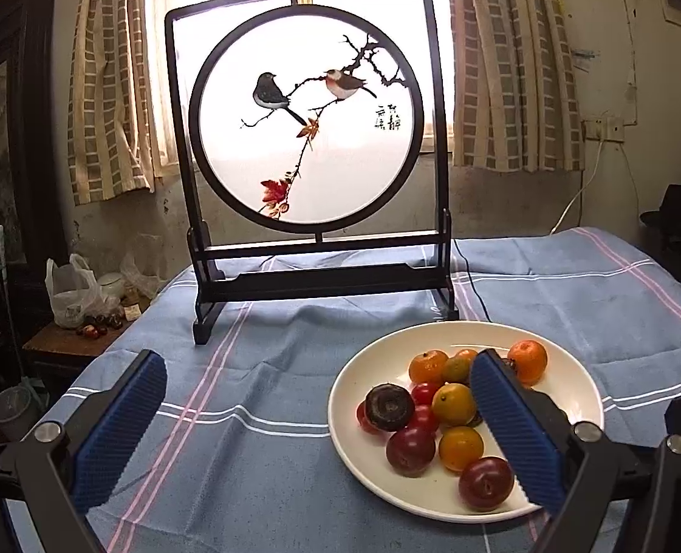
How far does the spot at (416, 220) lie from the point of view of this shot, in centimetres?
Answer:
Looks like 120.2 centimetres.
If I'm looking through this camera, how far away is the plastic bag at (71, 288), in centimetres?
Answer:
Its depth is about 102.7 centimetres.
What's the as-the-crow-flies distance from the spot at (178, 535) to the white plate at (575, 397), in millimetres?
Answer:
Straight line: 366 millimetres.
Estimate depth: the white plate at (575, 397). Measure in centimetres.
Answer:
29.9 centimetres.
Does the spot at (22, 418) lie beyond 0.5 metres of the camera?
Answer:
Yes
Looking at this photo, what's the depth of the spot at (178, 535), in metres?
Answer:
That's 0.213 metres.
